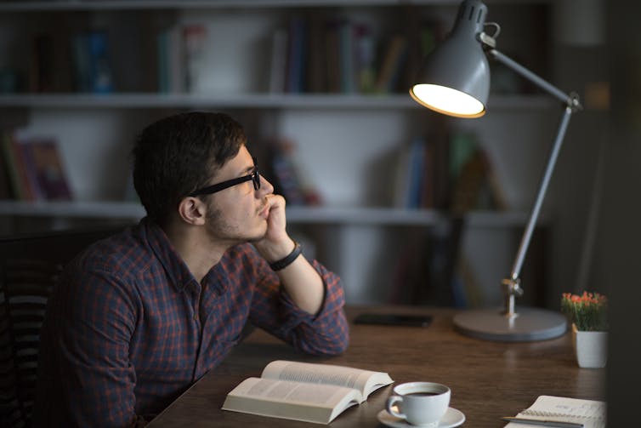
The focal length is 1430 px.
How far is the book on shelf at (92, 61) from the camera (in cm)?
395.1
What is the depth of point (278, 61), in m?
3.817
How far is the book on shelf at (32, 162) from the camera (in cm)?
402.1
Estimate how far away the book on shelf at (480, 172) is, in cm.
373.4
